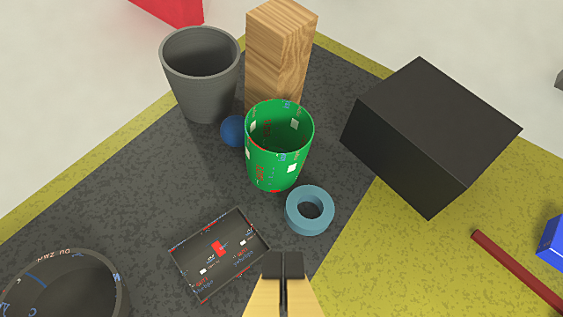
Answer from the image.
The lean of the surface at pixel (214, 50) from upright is 7 degrees.
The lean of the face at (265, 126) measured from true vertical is 3 degrees.
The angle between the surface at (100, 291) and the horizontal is 0 degrees.
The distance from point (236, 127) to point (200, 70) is 0.124m.
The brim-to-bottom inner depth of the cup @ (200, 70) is 0.094m.
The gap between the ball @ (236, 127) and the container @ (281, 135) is 0.010m.
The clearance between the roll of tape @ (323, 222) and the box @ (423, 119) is 0.083m.
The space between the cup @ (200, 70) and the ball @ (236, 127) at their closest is 0.017m.
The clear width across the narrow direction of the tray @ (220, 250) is 0.063m.
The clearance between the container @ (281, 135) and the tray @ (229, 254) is 0.038m.
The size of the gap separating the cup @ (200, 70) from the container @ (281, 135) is 0.058m.
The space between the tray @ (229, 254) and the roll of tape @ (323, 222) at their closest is 0.037m.
